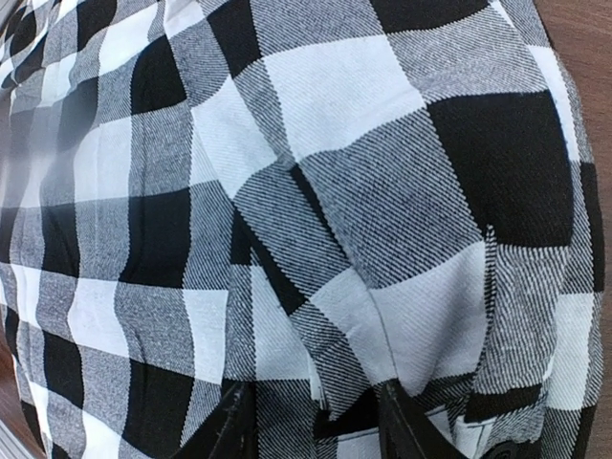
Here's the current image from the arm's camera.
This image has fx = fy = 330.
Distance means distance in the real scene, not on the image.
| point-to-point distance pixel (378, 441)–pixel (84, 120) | 204 mm |
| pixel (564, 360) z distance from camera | 68 mm |
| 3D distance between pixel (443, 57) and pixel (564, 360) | 96 mm |
